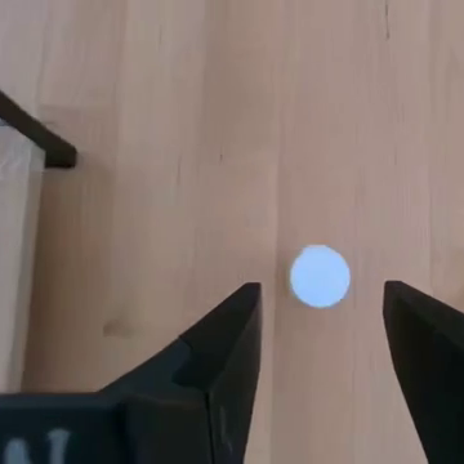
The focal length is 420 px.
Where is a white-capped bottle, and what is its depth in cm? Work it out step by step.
Pixel: (321, 279)
Edges: (319, 245), (319, 308)
Size in the image = 308 - 245 = 63 px
Real size ≈ 2.7 cm
Distance from the camera = focal length * real size / size in the image = 420 * 2.7 / 63 = 18.0 cm
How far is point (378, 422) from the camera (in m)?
0.239
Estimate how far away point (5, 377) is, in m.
0.186
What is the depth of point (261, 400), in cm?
23.5
